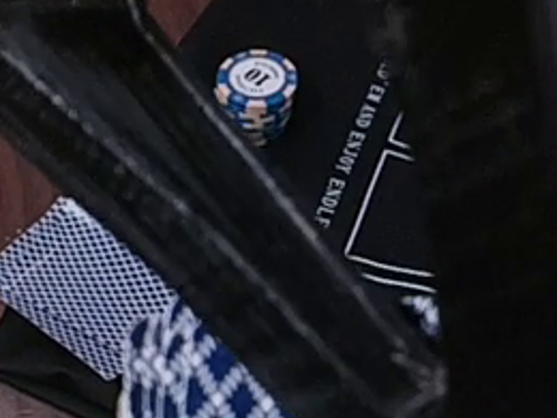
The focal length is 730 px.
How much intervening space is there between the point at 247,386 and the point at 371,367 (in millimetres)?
11

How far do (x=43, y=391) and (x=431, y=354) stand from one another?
270mm

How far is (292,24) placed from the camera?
0.424 metres

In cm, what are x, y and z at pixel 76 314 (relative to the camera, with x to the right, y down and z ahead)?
(-8.6, 4.2, 29.7)

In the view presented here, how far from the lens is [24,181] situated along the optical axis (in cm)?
36.1

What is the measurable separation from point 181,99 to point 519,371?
3.3cm

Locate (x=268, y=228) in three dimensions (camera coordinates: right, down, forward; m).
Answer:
(-0.001, 0.001, 0.055)

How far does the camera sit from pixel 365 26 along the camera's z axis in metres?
0.426

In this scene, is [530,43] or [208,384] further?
[208,384]

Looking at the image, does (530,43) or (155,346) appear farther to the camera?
(155,346)

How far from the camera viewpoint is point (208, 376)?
0.189ft

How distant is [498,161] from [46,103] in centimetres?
3.4

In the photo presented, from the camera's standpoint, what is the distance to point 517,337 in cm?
4.4

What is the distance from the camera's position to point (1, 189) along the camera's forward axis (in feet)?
1.173

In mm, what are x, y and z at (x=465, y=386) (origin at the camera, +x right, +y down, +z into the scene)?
(13, 12, 48)

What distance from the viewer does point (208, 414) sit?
56 millimetres

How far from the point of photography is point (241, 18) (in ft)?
1.399

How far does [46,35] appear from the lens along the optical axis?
0.055m

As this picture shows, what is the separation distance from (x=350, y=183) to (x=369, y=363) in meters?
0.306

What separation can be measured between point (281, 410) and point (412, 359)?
11 millimetres
